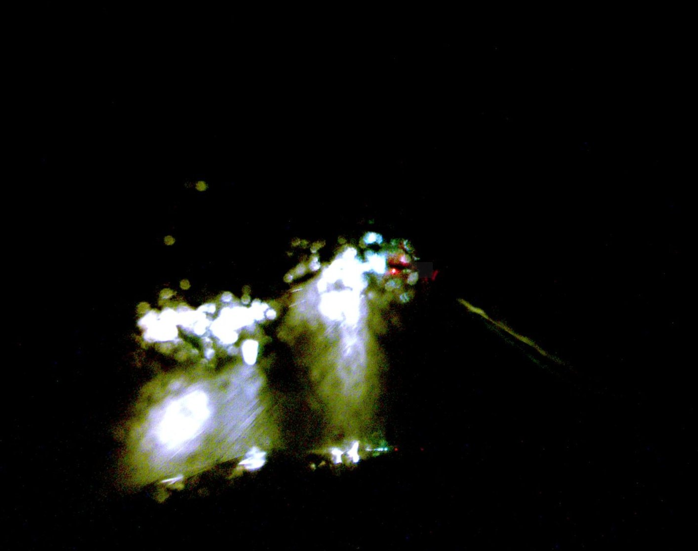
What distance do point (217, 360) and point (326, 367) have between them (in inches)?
116

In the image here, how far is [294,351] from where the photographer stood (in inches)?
334

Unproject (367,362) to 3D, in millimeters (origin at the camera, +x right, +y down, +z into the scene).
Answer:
(283, 1314, 7368)

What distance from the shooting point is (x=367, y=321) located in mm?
12275

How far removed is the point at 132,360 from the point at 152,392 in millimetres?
2468

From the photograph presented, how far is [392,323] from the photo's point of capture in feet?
38.1

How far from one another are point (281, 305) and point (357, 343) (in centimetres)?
199

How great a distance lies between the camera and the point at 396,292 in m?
27.0

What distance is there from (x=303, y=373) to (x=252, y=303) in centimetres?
303

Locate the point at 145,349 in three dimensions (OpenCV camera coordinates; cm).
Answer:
(-373, 134, 930)

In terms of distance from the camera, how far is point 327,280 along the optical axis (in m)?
30.2

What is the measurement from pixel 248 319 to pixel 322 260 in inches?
1259

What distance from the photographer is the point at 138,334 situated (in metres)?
11.1

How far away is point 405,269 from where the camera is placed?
2691 cm

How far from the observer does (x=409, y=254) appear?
1057 inches

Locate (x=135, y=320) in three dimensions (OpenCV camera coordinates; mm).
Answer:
(-5214, 1097, 12439)

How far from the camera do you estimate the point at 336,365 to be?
7.27 m

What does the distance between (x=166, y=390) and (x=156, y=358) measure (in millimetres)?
2696
